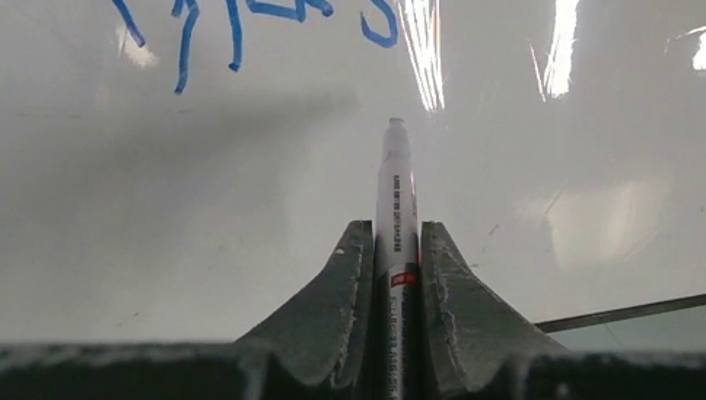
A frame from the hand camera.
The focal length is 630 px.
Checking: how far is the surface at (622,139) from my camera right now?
That's 10.3 in.
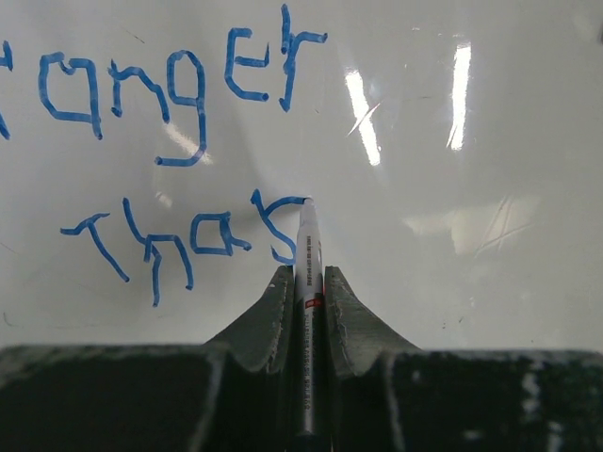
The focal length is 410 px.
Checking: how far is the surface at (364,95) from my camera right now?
That's 7.5 in.
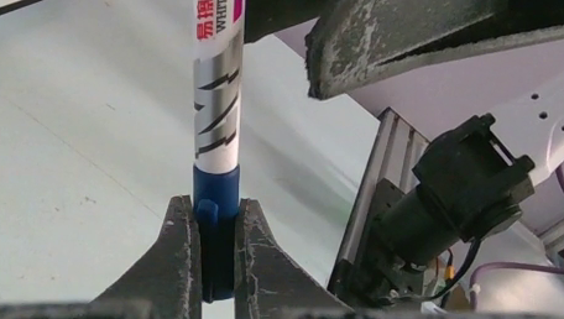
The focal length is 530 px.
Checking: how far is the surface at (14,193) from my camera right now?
That's 12.5 in.
